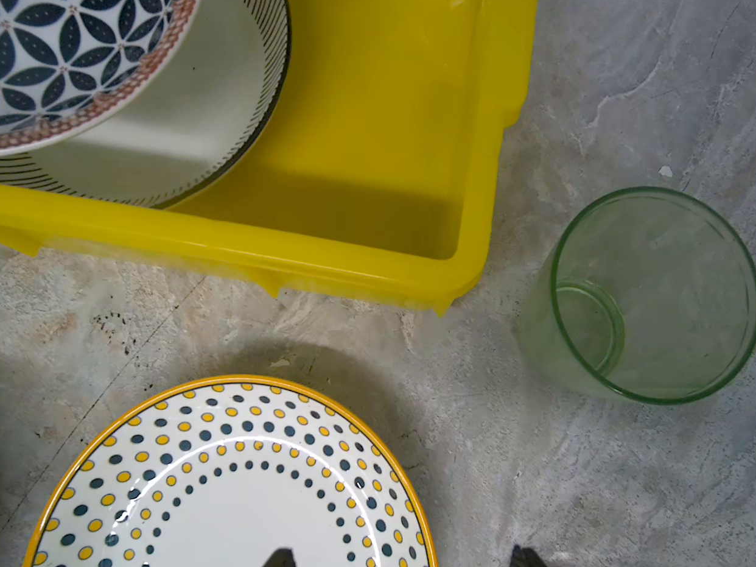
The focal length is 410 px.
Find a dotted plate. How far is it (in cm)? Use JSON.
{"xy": [236, 468], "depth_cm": 23.2}
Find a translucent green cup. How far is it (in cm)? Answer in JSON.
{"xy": [642, 310], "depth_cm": 23.5}
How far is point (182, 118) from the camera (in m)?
0.260
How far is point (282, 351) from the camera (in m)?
0.251
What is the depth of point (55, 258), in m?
0.261
